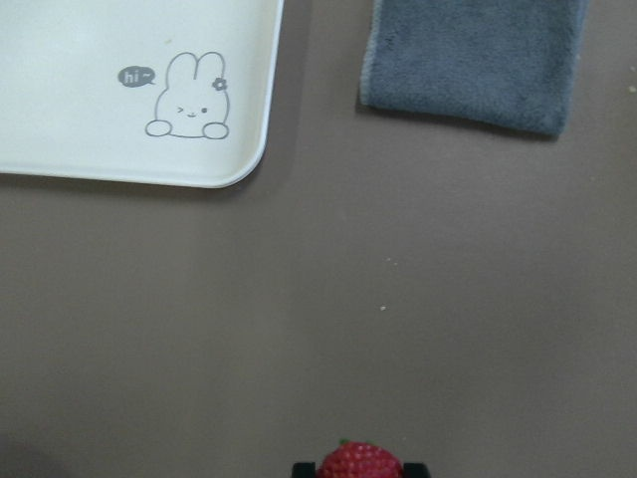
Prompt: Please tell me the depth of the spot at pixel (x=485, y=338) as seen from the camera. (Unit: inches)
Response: 10.3 in

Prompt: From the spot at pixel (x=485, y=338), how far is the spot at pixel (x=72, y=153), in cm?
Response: 29.9 cm

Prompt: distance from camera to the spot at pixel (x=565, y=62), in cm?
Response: 26.8 cm

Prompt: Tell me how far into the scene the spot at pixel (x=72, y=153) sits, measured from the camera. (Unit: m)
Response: 0.324 m

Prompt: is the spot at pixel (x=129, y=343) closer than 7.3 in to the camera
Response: nope

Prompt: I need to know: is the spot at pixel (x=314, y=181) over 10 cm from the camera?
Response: yep

